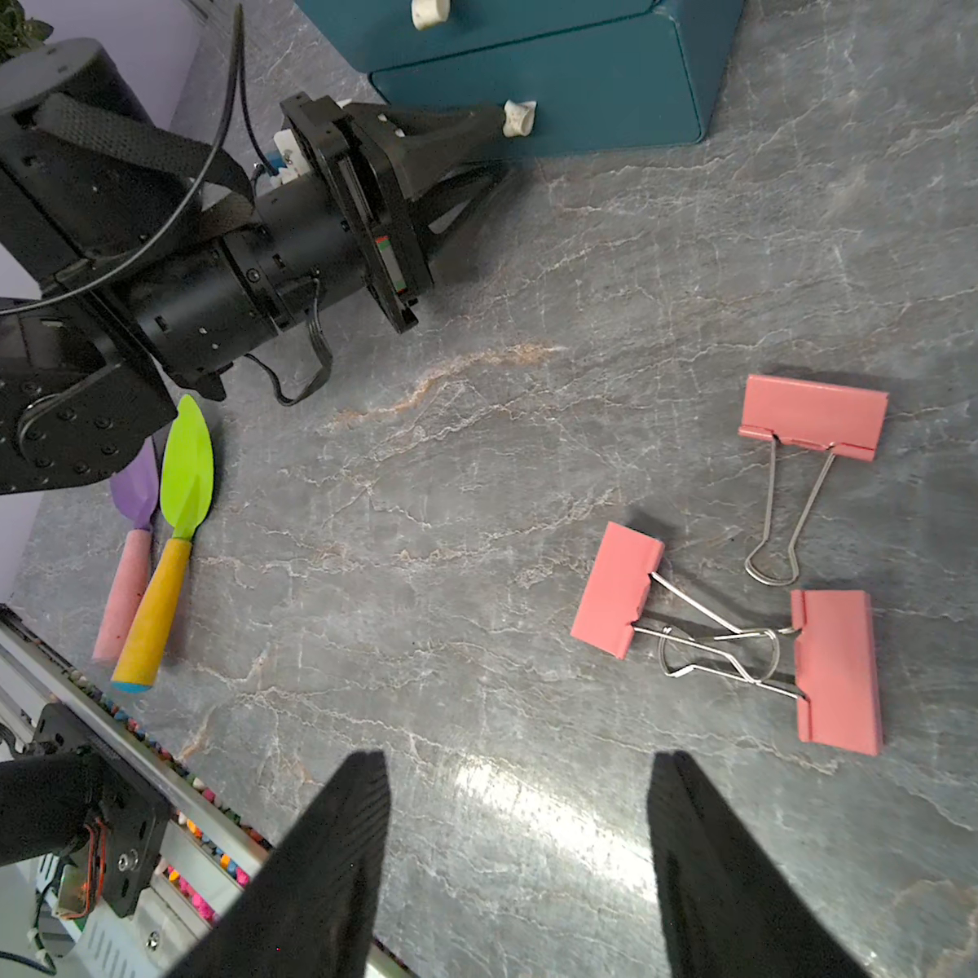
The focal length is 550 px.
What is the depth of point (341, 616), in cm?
33.6
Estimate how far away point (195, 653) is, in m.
0.399
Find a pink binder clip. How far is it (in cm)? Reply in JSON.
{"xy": [826, 419], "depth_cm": 21.8}
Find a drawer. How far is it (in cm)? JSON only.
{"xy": [619, 83], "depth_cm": 26.3}
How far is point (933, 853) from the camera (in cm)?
18.3
